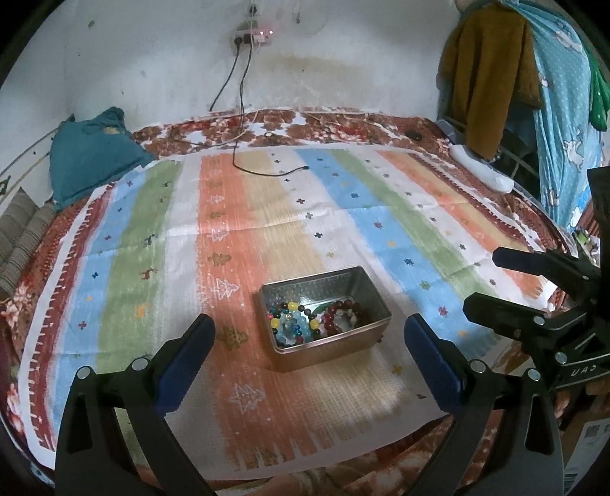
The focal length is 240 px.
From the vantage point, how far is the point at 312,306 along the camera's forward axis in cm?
32.5

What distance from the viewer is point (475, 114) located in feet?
2.66

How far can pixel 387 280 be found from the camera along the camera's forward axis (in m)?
0.38

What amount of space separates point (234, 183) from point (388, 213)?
0.39 meters

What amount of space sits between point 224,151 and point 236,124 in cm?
25.4

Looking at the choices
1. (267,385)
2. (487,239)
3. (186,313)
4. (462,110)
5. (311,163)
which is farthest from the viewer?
(462,110)

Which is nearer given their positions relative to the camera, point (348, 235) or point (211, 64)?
point (348, 235)

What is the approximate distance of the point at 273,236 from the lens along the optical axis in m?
0.43

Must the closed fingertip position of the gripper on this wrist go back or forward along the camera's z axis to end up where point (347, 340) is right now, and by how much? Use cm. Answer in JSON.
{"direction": "forward", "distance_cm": 11.5}

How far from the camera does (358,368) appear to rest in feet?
0.86

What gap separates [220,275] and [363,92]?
1.16 meters

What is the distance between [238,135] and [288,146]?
0.685ft

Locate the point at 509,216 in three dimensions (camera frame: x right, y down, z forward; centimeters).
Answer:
(74.8, -13.2, 63.2)

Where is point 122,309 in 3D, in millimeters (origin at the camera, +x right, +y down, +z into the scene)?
(-289, 90, 272)

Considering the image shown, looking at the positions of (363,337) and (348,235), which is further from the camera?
(348,235)

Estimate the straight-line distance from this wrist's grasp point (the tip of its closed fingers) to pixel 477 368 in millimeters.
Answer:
93

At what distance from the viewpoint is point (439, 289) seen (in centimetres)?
37.3

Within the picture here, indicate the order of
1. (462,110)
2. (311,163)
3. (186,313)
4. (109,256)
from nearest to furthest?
(186,313)
(109,256)
(311,163)
(462,110)

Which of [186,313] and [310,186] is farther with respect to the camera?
[310,186]

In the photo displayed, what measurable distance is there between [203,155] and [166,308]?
22.14 inches

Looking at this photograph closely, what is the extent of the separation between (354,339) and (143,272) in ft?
1.16

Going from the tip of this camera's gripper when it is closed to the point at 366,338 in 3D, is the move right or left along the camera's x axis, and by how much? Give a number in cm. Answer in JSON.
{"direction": "right", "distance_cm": 6.9}

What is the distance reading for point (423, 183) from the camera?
0.70 meters

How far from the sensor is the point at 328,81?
3.008 ft

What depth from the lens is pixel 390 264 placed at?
0.41m

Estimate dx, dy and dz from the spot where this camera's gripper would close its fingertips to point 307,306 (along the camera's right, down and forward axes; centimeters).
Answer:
(-0.3, 4.1, 19.4)

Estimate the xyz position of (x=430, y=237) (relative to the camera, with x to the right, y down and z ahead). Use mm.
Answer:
(279, -32, 486)
